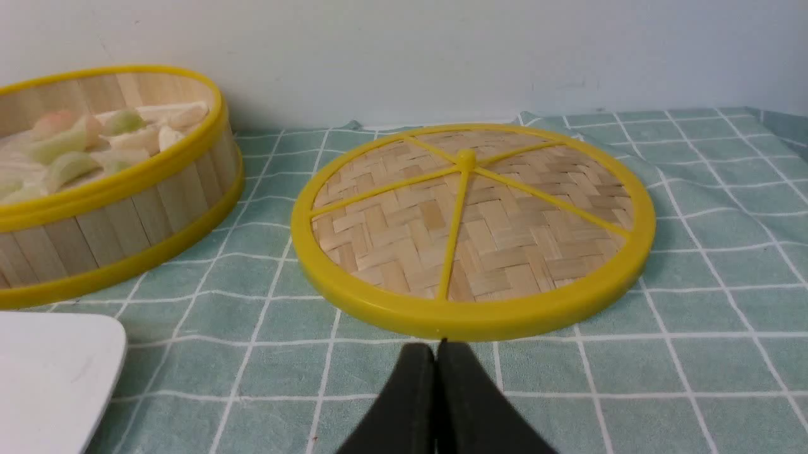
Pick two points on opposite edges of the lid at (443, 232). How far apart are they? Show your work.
Actual span: about 22.7 cm
Edges: (291, 232), (654, 232)
Apparent span = 654 - 291 = 363 px
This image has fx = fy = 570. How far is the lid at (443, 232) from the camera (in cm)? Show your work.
Depth = focal length * actual span / apparent span = 570 * 22.7 / 363 = 35.6 cm
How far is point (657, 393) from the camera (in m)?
0.28
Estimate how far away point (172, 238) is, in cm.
38.7
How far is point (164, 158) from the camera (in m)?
0.36
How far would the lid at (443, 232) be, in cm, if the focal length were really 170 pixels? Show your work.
Depth = focal length * actual span / apparent span = 170 * 22.7 / 363 = 10.6 cm
